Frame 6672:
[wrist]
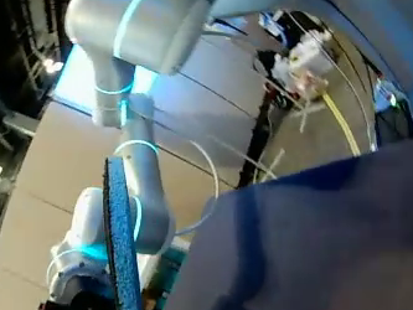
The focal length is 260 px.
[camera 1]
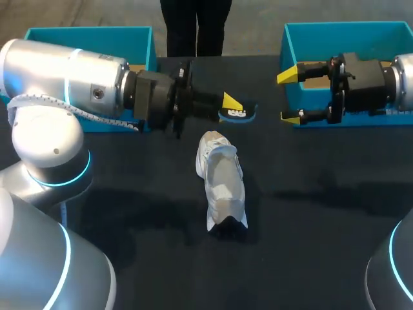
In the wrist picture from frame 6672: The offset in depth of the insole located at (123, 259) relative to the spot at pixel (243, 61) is -2.8 m.
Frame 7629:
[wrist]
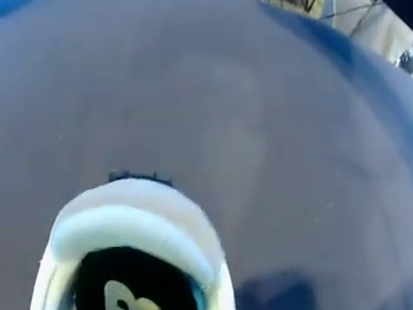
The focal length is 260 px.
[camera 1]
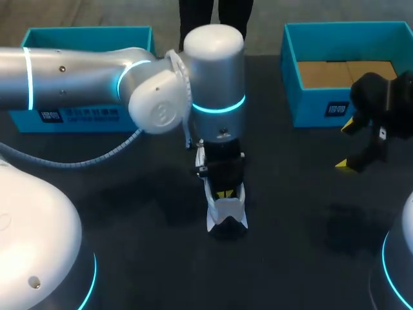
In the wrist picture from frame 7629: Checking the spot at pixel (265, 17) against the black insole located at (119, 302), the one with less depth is the black insole located at (119, 302).
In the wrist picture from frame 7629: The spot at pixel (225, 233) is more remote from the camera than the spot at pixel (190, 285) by 0.1 m.
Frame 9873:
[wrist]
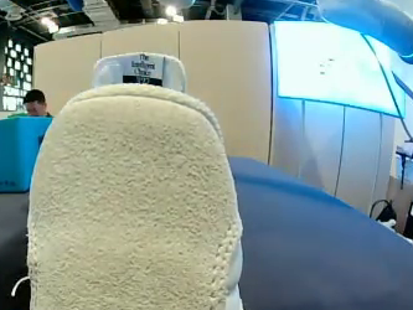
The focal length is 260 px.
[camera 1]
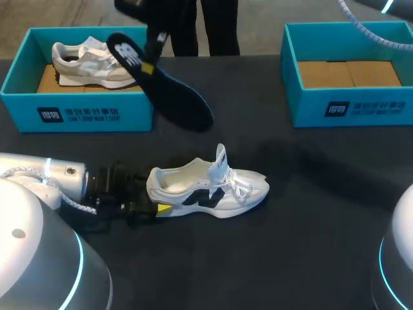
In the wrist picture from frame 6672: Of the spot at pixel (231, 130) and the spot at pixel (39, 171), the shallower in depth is the spot at pixel (39, 171).
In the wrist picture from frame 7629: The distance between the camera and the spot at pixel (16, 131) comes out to 0.2 m.
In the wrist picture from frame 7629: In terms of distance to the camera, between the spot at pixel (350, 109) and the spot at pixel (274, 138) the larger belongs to the spot at pixel (350, 109).
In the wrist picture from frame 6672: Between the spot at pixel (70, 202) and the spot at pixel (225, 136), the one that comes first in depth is the spot at pixel (70, 202).
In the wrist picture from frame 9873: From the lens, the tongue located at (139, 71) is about 0.2 m away.
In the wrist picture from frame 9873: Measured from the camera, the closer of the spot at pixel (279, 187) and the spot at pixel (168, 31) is the spot at pixel (279, 187).
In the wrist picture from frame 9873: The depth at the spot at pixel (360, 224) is 0.4 m.
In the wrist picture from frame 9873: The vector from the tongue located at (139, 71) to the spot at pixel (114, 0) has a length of 6.2 m.
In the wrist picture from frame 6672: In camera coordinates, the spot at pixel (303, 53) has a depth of 2.1 m.
